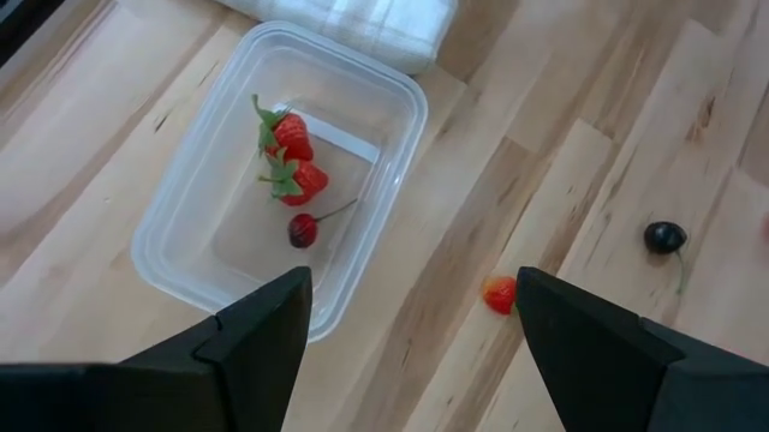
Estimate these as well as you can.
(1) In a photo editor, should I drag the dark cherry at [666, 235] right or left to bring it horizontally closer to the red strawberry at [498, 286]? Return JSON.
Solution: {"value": "left"}
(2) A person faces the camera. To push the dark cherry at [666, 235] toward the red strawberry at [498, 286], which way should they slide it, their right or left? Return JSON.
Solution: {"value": "right"}
